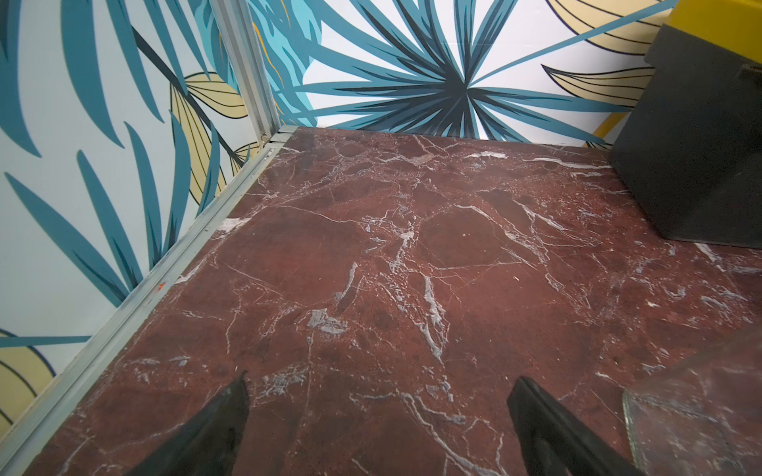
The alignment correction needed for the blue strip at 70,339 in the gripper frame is 10.8 inches to the left and 3.7 inches down.
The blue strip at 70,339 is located 12.2 inches from the end effector's fingertips.
